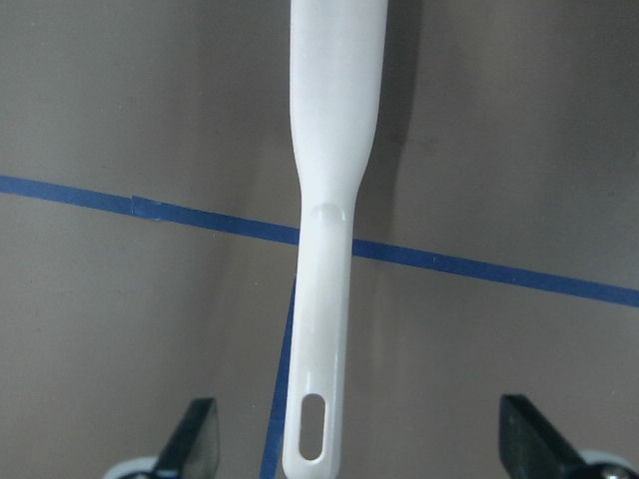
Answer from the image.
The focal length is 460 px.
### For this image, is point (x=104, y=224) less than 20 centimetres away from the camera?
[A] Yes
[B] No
B

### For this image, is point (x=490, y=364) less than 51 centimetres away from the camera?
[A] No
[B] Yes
B

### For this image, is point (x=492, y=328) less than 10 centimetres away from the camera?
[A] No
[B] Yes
A

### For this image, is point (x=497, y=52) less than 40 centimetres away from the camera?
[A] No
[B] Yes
B

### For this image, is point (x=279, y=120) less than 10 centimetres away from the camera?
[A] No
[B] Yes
A

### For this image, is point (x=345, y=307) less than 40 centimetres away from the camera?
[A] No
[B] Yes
B

